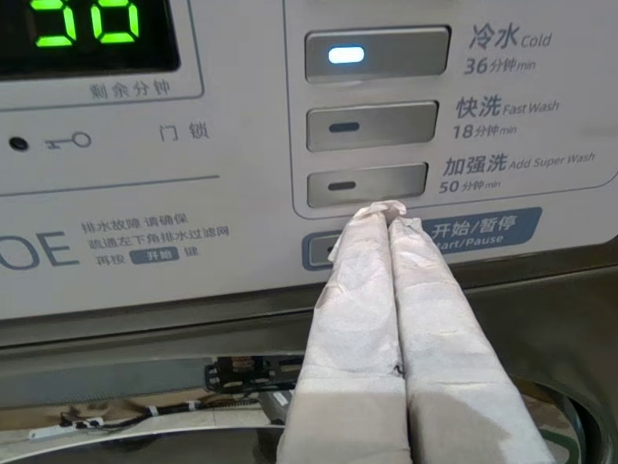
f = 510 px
Report the depth value at pixel 350,277. A rough figure will do. Answer in a sentence. Answer: The camera's distance to pixel 350,277 comes out to 10 cm.
Tell me if pixel 553,314 is farther away than pixel 127,205. Write 1 for yes and 0 for no. Answer: 1
How far does pixel 392,338 lie from the point of view of this shot? A rough figure will do. Answer in a sentence. Answer: By my estimate, pixel 392,338 is 9 cm from the camera.
What's the camera's distance to pixel 334,111? A rough figure will do. Answer in a sentence. Answer: Pixel 334,111 has a depth from the camera of 10 cm.
Looking at this photo, what's the depth of pixel 407,219? A rough figure will do. Answer in a sentence. Answer: Pixel 407,219 is at a depth of 12 cm.
At what distance from the camera does pixel 282,262 appear? A rough figure will do. Answer in a sentence. Answer: Pixel 282,262 is at a depth of 12 cm.
What is the distance between pixel 350,277 and pixel 282,262, measured point to point? A rough figure will do. Answer in a sentence. Answer: The direct distance between pixel 350,277 and pixel 282,262 works out to 3 cm.
